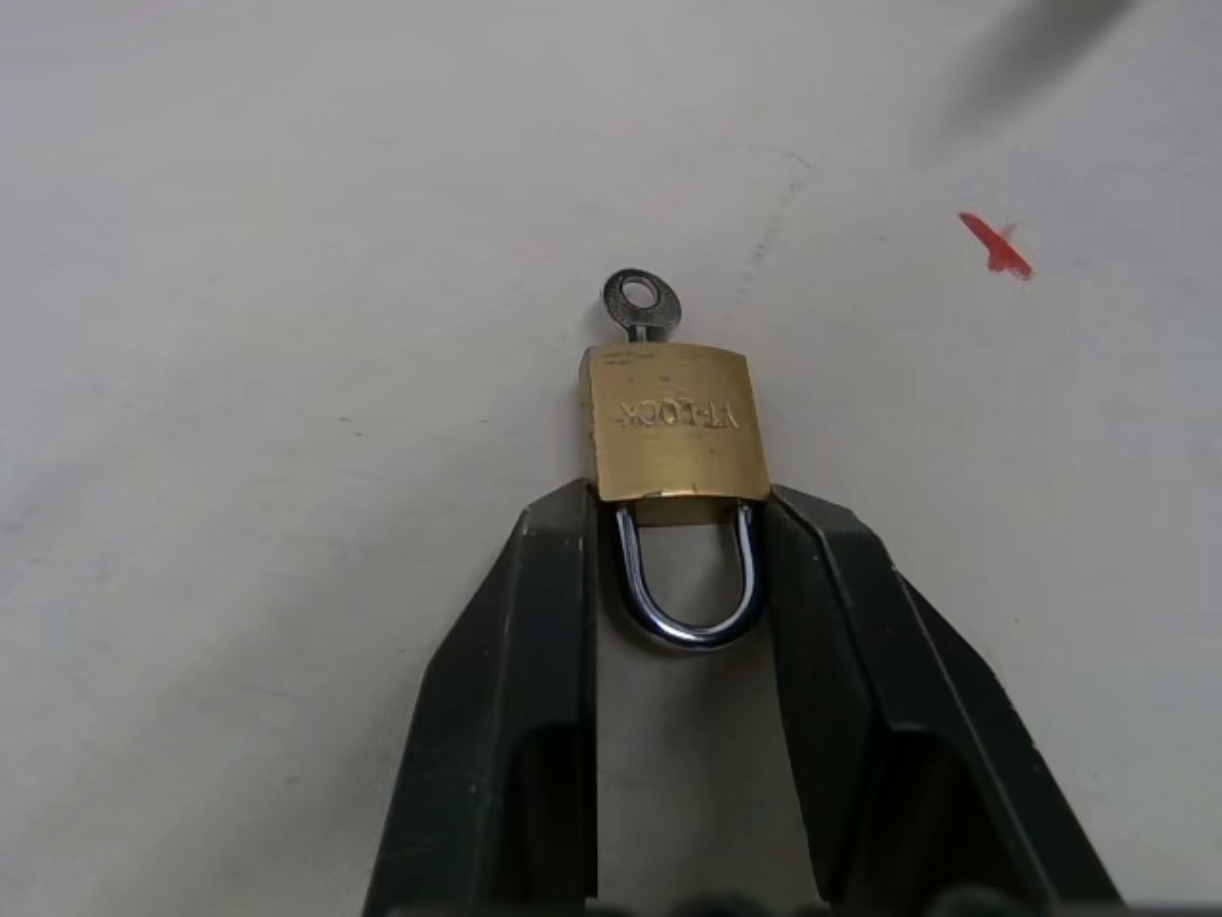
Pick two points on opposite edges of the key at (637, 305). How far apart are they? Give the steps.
Real size: about 1.1 cm
Edge pixels: (606, 305), (680, 305)
Size in pixels = 680 - 606 = 74 px
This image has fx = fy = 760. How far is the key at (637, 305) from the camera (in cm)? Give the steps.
Depth = focal length * real size / size in pixels = 760 * 1.1 / 74 = 11.3 cm
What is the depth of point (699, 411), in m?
0.09
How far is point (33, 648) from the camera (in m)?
0.08
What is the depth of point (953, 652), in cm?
6.5
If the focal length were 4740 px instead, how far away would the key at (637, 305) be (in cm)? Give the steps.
Depth = focal length * real size / size in pixels = 4740 * 1.1 / 74 = 70.5 cm
